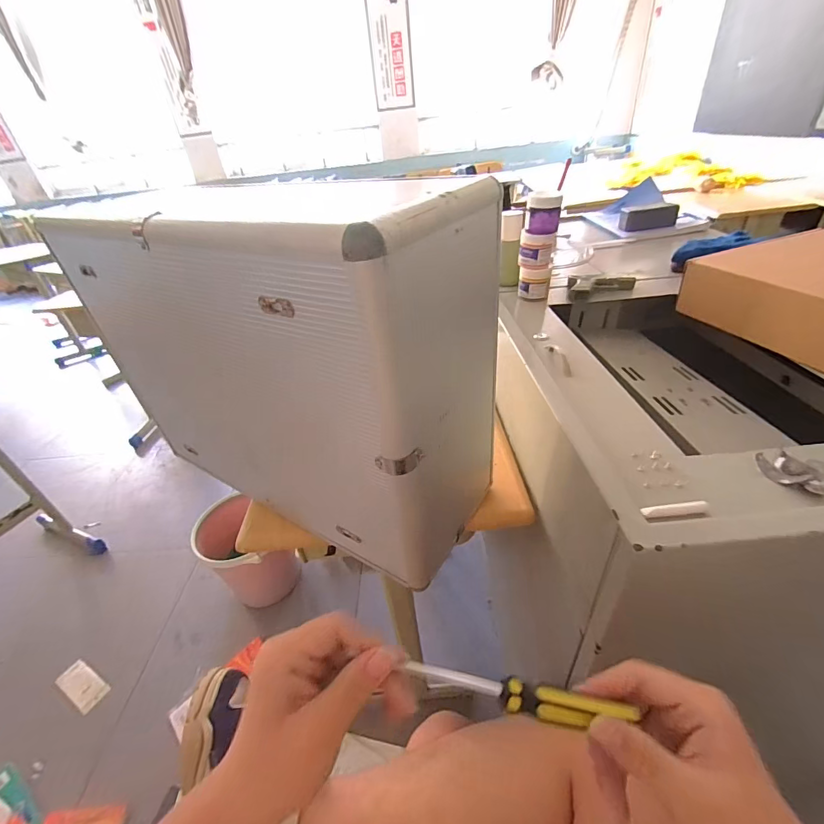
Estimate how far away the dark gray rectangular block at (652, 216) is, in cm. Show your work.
Edge pixels: (618, 221), (678, 213)
True span ≈ 15.2 cm
Span in pixels = √((678 − 618)² + (221 − 213)²) = 61 px
Focal length ≈ 400 px
Distance = focal length × true span ÷ span in pixels = 400 × 15.2 ÷ 61 = 99.7 cm
